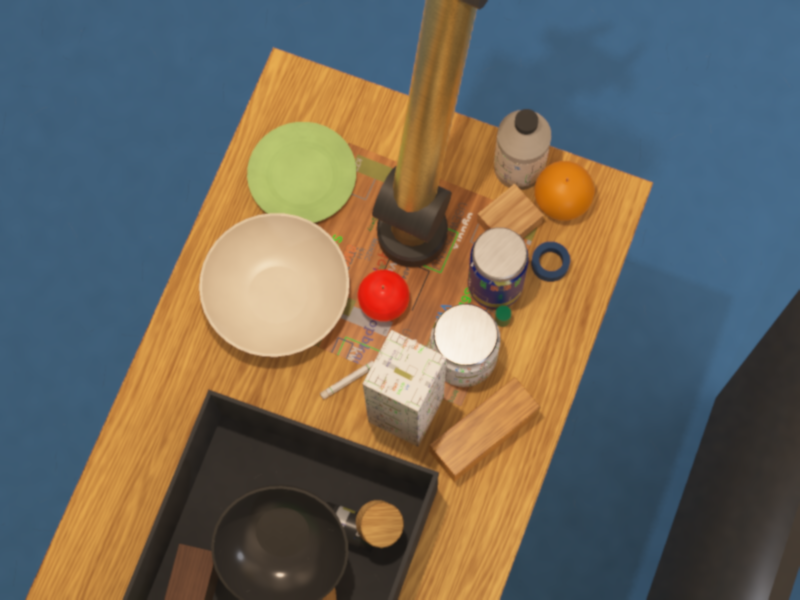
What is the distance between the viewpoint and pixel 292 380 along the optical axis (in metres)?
2.118

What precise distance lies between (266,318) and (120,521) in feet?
1.054

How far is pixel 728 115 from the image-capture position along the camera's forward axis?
3.217 meters

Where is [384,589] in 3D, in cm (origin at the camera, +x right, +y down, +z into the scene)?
(-1.9, 36.2, 203.8)

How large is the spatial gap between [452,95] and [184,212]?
56.50 inches

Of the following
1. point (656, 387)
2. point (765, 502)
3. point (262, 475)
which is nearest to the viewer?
point (765, 502)

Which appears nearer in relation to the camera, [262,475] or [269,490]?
[269,490]

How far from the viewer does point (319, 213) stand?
7.109 ft

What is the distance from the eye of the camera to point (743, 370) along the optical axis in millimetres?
2738

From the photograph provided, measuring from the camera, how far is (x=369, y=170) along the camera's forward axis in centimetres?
219.8

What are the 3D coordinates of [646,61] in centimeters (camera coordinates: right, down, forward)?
(49.2, -47.6, 325.2)

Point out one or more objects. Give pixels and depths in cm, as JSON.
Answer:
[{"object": "bowl", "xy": [274, 284], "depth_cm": 215.0}]

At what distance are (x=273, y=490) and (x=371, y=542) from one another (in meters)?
0.138

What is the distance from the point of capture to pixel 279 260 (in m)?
2.158

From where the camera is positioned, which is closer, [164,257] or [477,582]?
[477,582]

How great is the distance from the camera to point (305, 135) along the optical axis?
7.223ft

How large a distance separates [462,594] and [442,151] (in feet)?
1.826

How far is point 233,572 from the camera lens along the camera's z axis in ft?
6.477
